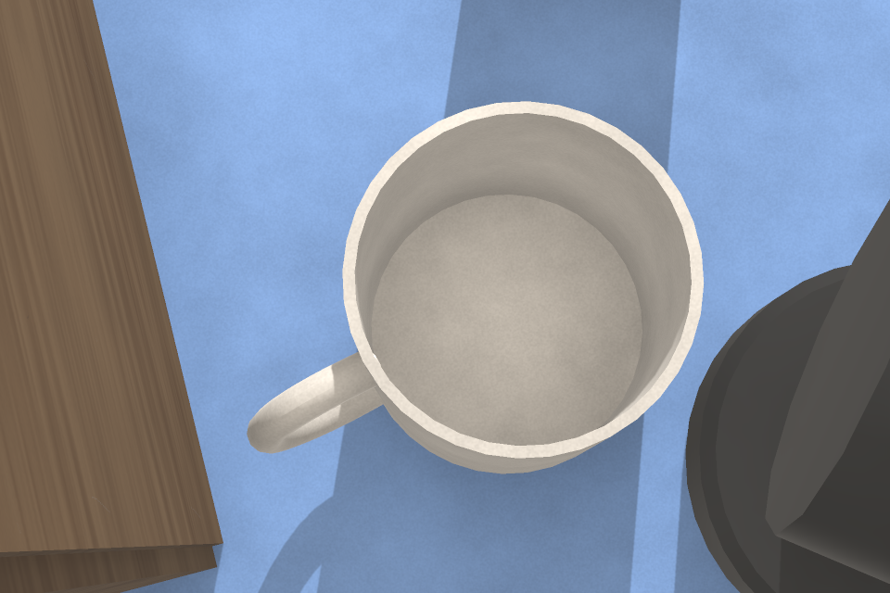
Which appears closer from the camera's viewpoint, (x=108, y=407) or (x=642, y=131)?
(x=108, y=407)

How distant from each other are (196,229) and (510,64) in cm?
11.1

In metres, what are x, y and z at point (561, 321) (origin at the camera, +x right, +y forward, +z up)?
(0.035, 0.506, -0.008)

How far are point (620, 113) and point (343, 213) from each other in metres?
0.092

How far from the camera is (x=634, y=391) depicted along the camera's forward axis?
1.537 ft

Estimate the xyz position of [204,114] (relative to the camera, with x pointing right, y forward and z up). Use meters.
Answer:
(-0.075, 0.519, 0.057)

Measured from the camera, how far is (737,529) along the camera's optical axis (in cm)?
46.6

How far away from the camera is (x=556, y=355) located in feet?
1.654

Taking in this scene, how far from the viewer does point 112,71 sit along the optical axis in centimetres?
52.1

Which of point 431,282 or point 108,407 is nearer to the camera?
point 108,407

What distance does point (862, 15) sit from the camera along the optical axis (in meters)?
0.524

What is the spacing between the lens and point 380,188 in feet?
1.344

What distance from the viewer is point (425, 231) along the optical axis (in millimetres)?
510

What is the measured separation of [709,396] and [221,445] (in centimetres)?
14.7

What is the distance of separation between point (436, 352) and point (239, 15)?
12.4cm

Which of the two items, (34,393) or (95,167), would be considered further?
(95,167)

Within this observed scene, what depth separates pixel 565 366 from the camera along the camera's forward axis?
504mm
